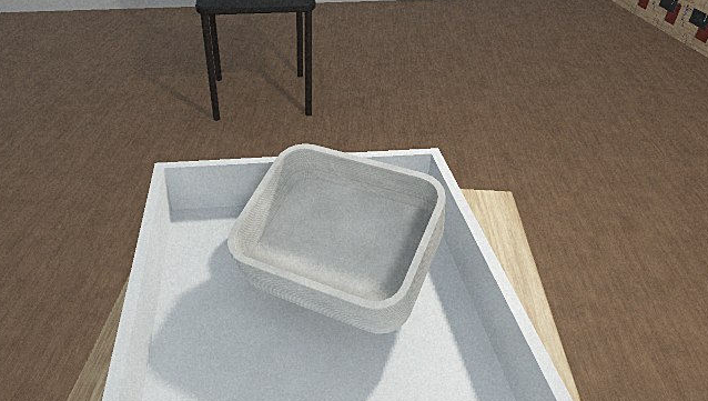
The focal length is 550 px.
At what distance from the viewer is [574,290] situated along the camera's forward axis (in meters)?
1.548

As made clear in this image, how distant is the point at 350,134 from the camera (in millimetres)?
2166

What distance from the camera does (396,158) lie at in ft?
2.562

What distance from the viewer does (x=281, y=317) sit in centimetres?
62.4

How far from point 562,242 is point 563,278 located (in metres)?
0.159

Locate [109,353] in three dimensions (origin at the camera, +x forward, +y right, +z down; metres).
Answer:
(0.572, -0.266, 0.166)

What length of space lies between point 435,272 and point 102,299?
42.37 inches

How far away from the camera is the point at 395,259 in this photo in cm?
60.7

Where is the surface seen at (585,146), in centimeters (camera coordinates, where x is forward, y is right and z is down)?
(217.4, 88.6, -20.8)

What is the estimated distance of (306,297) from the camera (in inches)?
21.97

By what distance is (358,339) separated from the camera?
0.606 meters

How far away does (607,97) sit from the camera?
2.523m

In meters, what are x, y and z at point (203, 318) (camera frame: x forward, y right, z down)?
(0.616, -0.173, 0.136)

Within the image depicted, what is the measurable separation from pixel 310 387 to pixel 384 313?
0.115m

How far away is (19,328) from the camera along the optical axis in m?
1.327

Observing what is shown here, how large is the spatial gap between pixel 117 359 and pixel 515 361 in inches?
15.09

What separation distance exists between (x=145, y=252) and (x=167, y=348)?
0.108 metres
